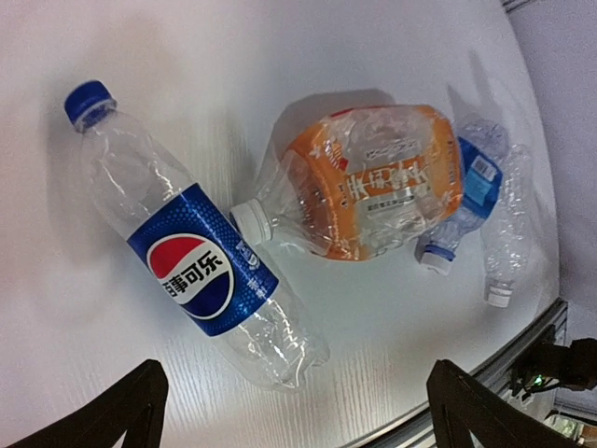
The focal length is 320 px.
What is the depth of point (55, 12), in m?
0.172
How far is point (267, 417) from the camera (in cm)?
23.0
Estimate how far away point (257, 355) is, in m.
0.181
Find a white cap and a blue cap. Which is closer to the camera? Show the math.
White cap: at (249, 217), depth ≈ 20.9 cm
Blue cap: at (91, 92), depth ≈ 15.4 cm
Compare the depths: 15.4 < 20.9
Closer: blue cap
